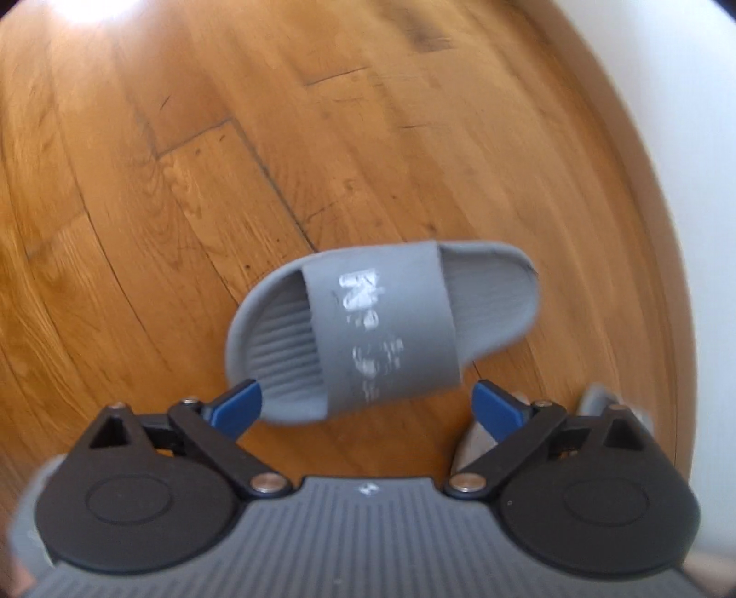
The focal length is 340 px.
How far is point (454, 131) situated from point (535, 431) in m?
0.291

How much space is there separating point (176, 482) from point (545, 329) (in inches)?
14.42

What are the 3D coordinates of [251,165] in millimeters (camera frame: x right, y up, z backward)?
(-89, 101, -226)

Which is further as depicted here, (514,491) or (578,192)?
(578,192)

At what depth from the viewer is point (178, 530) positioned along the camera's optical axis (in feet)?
0.140

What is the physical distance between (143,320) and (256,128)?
164 mm

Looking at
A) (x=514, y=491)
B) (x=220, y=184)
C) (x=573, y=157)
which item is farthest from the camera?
(x=573, y=157)

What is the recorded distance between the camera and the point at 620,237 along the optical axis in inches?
15.75

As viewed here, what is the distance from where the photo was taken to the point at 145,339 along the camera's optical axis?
202mm

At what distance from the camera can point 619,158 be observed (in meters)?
0.412

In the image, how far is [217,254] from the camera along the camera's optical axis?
21.9cm

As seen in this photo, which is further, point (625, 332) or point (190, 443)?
point (625, 332)

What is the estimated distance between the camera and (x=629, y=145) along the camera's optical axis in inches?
15.20

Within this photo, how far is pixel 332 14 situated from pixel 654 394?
76.4cm

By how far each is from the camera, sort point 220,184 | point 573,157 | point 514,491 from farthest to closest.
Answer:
point 573,157 → point 220,184 → point 514,491

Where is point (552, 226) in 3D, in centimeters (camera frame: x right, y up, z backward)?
(20.0, 8.6, -33.8)

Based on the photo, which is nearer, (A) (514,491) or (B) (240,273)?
(A) (514,491)

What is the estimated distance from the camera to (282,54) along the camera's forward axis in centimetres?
22.9

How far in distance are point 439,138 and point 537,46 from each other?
0.966 feet

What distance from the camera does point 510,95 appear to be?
0.321m

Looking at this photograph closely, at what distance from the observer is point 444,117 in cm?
28.6

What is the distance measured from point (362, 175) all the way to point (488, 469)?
0.240 meters

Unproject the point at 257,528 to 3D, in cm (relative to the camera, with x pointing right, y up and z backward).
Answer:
(-2.0, -3.9, -4.8)
